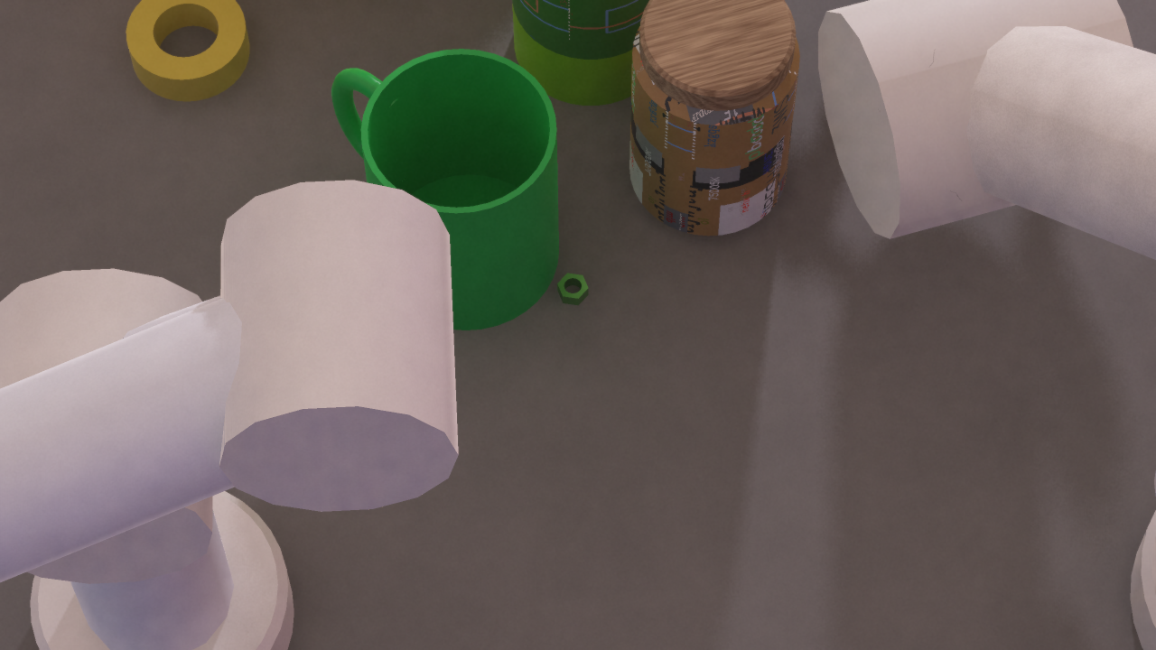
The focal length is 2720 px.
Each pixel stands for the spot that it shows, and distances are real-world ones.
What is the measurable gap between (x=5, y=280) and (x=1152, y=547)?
54.3 centimetres

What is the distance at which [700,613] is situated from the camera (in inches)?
47.34

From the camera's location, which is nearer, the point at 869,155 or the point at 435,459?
the point at 435,459

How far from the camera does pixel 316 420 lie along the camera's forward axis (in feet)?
3.082

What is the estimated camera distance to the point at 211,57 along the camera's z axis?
132.4 cm

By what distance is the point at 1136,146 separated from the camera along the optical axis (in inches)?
40.72

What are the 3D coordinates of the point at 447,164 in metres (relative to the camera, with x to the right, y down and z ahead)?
(-0.062, -0.076, 1.299)

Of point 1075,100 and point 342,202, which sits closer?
point 342,202

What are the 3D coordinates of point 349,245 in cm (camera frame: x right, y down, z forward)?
(-8.1, -2.8, 96.3)

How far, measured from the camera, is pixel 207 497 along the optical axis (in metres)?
0.990

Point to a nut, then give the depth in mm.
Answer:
[570,282], 1280 mm

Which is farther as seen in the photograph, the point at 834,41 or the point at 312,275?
the point at 834,41

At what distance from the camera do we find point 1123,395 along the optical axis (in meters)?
1.254

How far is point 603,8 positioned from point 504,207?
0.130m

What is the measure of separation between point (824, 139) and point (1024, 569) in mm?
241

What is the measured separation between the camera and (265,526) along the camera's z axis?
1.189 meters

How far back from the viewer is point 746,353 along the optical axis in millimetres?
1266

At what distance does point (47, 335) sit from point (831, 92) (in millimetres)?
368
